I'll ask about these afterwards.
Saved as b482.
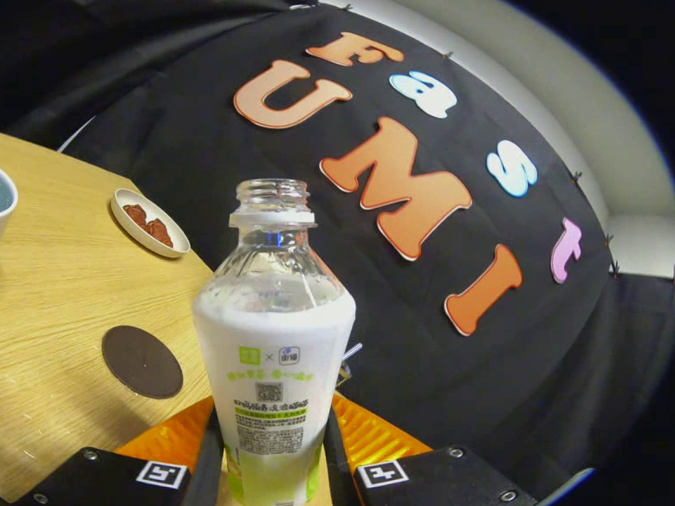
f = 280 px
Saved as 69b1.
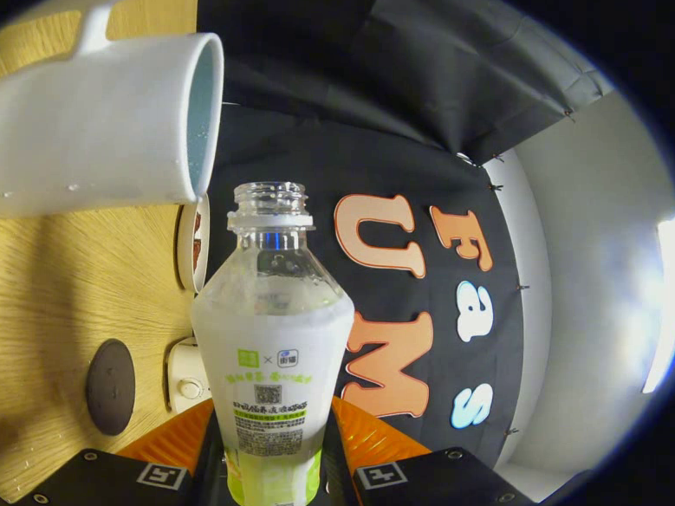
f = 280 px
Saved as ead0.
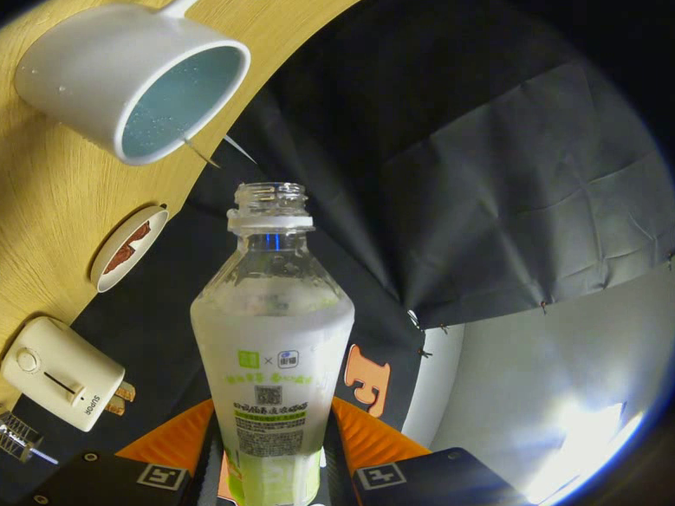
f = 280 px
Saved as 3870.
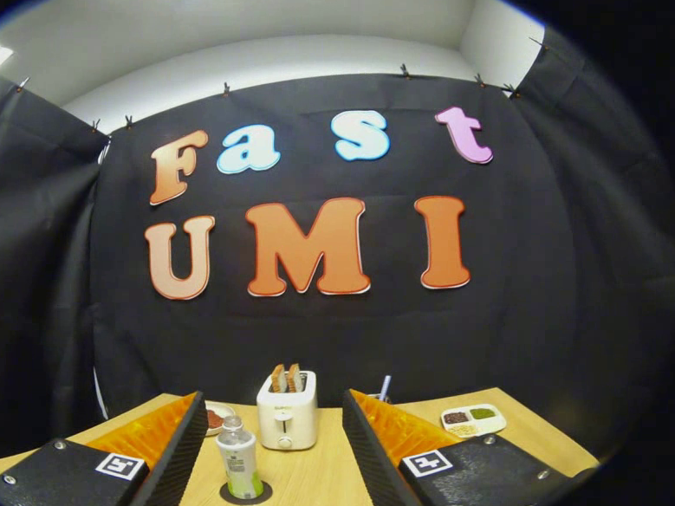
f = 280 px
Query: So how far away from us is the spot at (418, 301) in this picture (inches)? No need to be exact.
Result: I'd estimate 28 in.
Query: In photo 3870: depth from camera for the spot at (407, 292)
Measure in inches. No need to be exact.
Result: It's about 28 in away.
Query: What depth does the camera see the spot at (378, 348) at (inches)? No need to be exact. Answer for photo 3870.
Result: Roughly 27 in from the viewpoint.
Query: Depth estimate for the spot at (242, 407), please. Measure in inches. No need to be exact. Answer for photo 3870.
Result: 26 in or so.
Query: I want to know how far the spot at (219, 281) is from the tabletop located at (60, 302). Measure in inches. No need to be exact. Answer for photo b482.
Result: About 9 in, straight-line.
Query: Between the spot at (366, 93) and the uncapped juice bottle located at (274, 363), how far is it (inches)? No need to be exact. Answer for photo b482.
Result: roughly 33 in
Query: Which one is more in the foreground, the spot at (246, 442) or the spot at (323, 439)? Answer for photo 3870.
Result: The spot at (246, 442), I think.
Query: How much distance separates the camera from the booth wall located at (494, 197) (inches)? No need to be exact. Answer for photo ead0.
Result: I'd say 32 in.
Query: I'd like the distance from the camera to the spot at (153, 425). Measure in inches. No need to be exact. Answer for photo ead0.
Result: 15 in.
